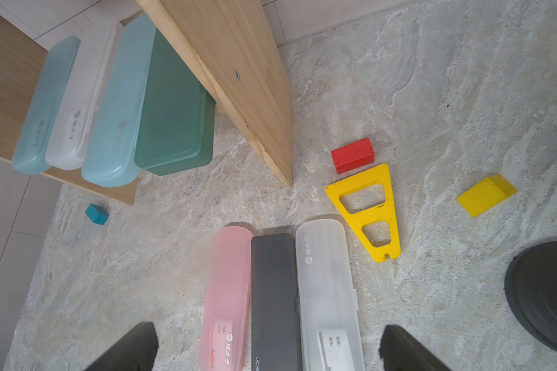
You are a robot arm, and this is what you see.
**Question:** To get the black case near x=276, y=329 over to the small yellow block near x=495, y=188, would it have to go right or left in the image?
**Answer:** right

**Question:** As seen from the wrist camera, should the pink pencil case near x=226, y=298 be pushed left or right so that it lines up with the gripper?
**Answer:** right

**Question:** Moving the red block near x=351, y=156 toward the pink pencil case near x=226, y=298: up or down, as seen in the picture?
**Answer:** down

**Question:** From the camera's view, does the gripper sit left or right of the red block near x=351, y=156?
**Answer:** left

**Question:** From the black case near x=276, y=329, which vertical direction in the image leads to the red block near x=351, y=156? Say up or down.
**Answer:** up

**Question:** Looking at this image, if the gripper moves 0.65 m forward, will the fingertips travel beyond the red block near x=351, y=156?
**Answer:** yes

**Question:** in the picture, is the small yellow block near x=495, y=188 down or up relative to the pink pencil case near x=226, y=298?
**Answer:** up

